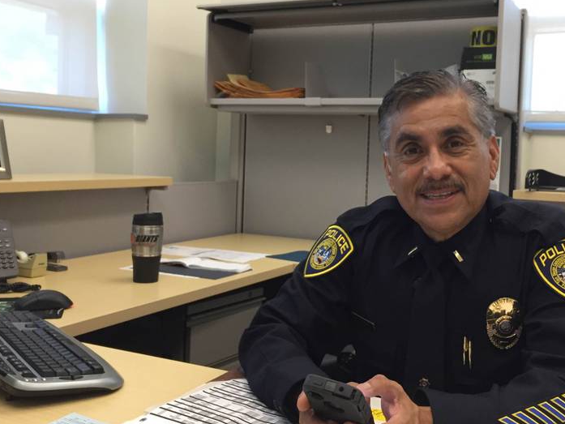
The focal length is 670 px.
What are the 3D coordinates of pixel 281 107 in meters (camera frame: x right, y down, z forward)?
(0.00, -0.44, 2.86)

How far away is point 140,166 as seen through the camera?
2.99m

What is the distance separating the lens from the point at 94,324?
5.34ft

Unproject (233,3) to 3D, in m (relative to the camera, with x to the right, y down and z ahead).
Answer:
(-0.20, -0.88, 2.87)

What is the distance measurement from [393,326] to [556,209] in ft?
1.26

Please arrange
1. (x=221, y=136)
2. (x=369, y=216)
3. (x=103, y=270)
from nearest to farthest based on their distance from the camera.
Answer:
(x=369, y=216) < (x=103, y=270) < (x=221, y=136)

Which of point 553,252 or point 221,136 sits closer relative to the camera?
point 553,252

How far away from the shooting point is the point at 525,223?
1221 millimetres

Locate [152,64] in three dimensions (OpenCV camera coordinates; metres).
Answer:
(-0.57, -0.65, 2.99)

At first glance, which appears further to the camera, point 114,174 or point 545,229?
point 114,174

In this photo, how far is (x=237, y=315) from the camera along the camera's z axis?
227 centimetres

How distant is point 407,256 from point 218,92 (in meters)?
1.93

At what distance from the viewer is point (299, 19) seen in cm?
304

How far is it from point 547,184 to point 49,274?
179 cm

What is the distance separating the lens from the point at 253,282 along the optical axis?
222 cm

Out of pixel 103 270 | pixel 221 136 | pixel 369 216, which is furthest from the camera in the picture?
pixel 221 136

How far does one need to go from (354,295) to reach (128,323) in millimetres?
1025

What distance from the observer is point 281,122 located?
3.24 metres

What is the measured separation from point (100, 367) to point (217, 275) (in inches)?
39.9

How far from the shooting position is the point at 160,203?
112 inches

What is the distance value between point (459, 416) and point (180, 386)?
50 cm

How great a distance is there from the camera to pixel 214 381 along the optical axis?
1.20 m

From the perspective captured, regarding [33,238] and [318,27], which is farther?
[318,27]
